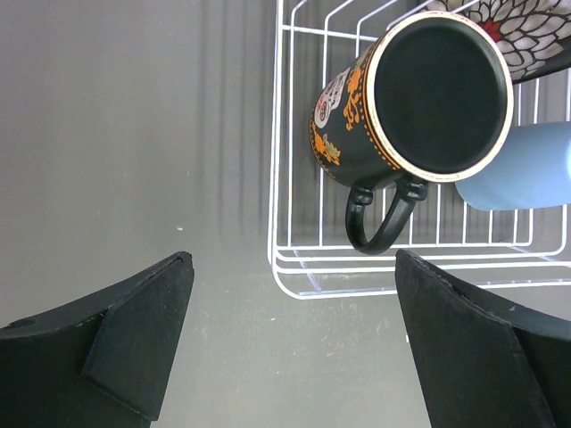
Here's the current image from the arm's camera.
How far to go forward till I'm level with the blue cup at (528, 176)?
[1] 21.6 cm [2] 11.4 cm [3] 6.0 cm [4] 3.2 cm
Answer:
2
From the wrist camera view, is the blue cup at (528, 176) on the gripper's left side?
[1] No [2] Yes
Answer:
1
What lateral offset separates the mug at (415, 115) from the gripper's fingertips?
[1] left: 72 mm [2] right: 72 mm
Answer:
2
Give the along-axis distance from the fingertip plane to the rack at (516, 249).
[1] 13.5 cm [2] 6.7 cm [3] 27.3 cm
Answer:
1
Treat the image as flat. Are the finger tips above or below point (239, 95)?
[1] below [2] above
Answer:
1
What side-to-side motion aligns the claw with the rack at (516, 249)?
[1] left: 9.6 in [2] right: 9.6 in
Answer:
2
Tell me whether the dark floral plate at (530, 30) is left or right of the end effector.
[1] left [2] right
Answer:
2
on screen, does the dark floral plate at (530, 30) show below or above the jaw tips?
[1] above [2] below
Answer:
1
